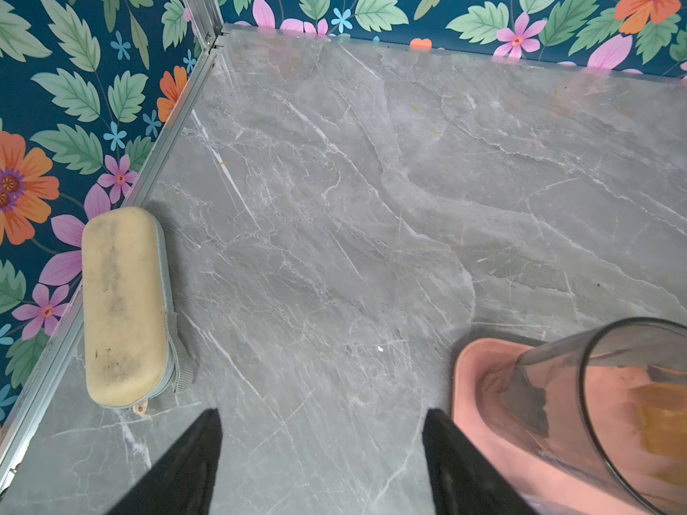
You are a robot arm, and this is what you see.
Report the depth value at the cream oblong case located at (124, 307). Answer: about 9.7 inches
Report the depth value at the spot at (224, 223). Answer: about 13.0 inches
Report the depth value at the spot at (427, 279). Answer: about 12.3 inches
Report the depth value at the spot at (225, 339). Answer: about 11.2 inches
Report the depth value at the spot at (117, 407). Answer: about 9.1 inches
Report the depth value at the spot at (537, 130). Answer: about 15.2 inches
